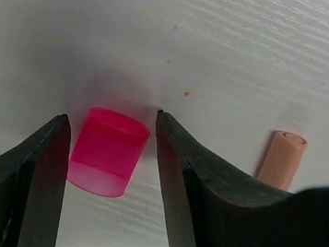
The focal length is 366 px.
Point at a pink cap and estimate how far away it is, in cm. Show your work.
Position in the image: (107, 152)
Opposite edges: (90, 192), (122, 113)
Size in pixels = sqrt((122 - 90)**2 + (192 - 113)**2) = 85 px
Real size ~ 3.5 cm
Depth = focal length * real size / size in pixels = 366 * 3.5 / 85 = 15.1 cm
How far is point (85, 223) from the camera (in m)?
0.17
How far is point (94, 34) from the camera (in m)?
0.14
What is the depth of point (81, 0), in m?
0.14
